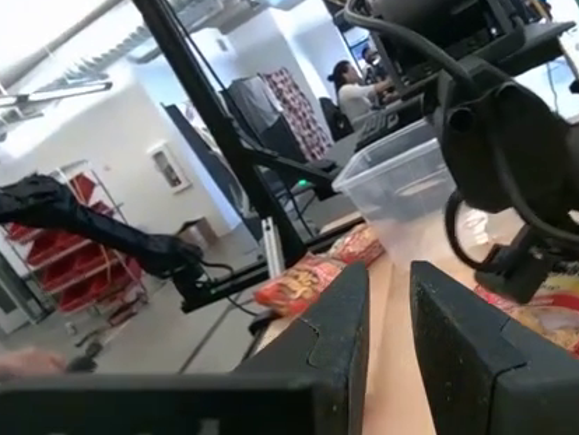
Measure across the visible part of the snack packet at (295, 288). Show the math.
True size ≈ 11.4 cm
Opposite edges: (270, 308), (335, 259)
Size in the image = √((335 − 270)² + (308 − 259)²) = 81 px
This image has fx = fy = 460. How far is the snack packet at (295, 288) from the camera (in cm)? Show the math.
Depth = focal length × true size ÷ size in the image = 460 × 11.4 ÷ 81 = 64.7 cm
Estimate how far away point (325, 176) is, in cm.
78.5
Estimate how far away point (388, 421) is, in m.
0.372
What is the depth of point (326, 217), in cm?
103.7
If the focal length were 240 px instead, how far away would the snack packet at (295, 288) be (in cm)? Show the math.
Depth = focal length × true size ÷ size in the image = 240 × 11.4 ÷ 81 = 33.8 cm
